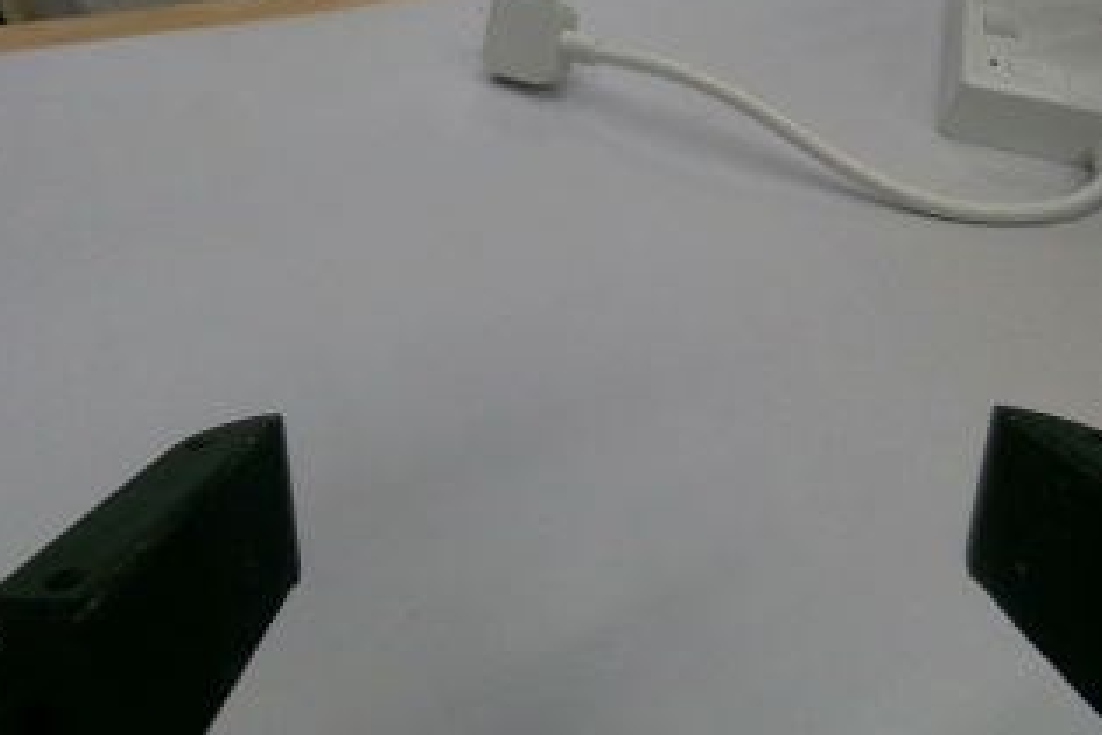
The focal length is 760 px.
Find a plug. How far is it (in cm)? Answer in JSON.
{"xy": [530, 22], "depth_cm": 31.9}
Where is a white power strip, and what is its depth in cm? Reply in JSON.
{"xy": [1054, 75], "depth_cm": 31.9}
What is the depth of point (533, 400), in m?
0.208
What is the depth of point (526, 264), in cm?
24.9
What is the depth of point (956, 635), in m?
0.166
